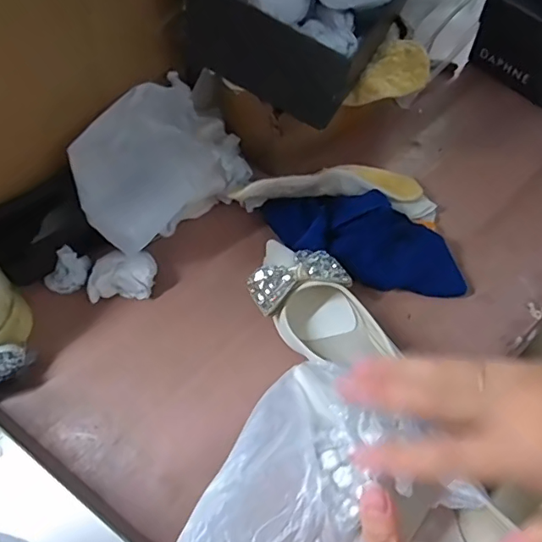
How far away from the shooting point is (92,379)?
0.479 metres

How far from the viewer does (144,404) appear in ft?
1.541

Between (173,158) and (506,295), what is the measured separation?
0.355m

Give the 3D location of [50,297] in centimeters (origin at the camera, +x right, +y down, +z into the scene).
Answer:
(-21.8, 2.6, 51.3)

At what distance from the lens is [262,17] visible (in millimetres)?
423

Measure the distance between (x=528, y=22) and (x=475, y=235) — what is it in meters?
0.258

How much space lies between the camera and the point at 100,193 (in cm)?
48.7

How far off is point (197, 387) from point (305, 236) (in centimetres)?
17.9

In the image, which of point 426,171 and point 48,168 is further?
point 426,171

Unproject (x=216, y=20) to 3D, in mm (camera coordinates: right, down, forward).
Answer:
(-48, -219, 458)

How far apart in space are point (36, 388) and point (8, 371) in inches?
1.21

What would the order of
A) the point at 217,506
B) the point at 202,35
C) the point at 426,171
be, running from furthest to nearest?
the point at 426,171 > the point at 202,35 > the point at 217,506

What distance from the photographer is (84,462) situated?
17.32 inches

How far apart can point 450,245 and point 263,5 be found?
29.9 centimetres

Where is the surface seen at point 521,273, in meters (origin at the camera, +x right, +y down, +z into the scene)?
(0.257, 0.002, 0.536)

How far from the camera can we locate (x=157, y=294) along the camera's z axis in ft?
1.715

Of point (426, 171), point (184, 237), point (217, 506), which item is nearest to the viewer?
point (217, 506)

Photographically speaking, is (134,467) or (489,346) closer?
(134,467)

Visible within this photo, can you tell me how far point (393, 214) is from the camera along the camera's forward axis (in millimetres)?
537

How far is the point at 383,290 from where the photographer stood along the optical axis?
20.55 inches

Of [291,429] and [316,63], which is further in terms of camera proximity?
[316,63]

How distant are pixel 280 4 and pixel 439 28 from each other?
11.69 inches

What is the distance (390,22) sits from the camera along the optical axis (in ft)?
1.818
